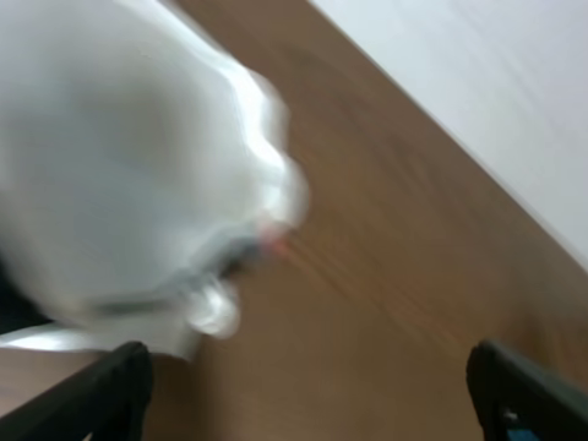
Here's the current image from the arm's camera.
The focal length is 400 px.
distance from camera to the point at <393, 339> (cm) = 50.5
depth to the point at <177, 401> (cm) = 34.5
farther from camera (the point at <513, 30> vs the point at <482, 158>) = point at <482, 158>
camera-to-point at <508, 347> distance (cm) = 65.3
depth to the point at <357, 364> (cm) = 46.3
